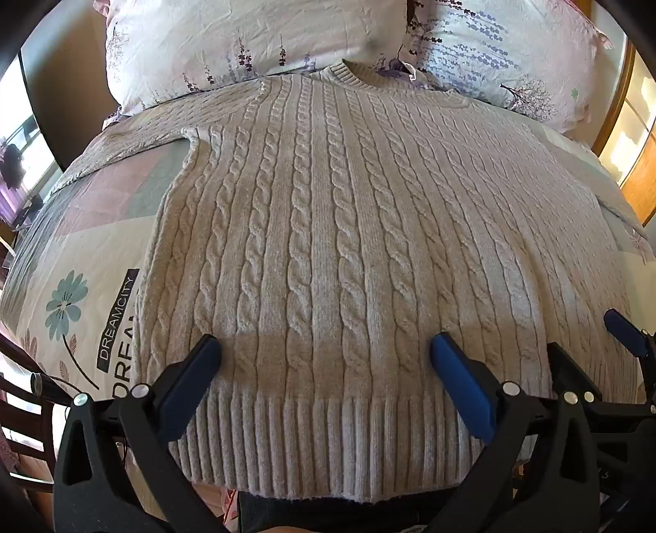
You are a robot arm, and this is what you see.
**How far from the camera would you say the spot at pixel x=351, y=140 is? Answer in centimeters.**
About 18.9 centimeters.

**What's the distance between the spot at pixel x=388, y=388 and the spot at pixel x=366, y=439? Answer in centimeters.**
About 2.5 centimeters.

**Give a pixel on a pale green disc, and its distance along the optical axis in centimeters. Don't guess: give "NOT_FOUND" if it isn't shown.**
NOT_FOUND

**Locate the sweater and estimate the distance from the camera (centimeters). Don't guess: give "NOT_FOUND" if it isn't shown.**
x=328, y=230, 14.1 centimeters

